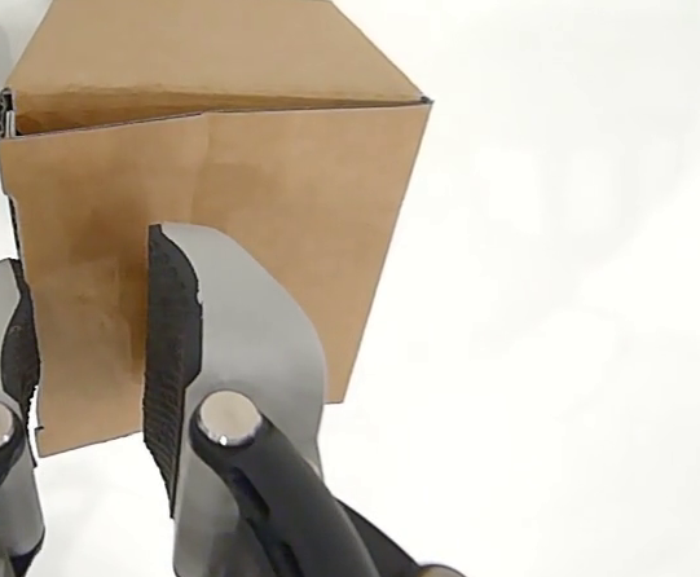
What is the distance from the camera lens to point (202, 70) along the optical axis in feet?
0.401

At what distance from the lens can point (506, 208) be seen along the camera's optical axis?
246 mm

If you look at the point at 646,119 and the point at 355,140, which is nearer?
the point at 355,140

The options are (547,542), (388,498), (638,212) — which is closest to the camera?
(638,212)

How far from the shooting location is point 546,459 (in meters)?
0.342

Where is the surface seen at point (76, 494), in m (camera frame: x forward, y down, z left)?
(0.308, 0.113, 0.144)

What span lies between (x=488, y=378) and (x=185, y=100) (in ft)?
0.716

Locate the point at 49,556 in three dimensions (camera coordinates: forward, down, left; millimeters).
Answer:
(339, 164, 177)

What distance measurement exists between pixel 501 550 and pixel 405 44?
0.300 metres

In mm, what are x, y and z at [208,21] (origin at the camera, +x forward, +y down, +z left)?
(150, -66, 35)

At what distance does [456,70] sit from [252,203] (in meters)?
0.117

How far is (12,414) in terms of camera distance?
8.0 cm

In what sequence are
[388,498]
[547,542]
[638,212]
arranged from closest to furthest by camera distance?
[638,212] < [388,498] < [547,542]

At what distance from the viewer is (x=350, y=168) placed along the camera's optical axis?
12.4 cm

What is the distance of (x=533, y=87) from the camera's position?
219 mm

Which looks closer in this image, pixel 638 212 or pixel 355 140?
pixel 355 140

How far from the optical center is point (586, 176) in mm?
244

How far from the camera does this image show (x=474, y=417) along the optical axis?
0.314 meters

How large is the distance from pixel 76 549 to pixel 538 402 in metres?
0.261

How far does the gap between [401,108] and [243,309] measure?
5.4cm

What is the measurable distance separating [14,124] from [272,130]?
48mm

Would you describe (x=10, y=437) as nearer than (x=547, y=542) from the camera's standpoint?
Yes

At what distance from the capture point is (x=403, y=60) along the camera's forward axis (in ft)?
0.671
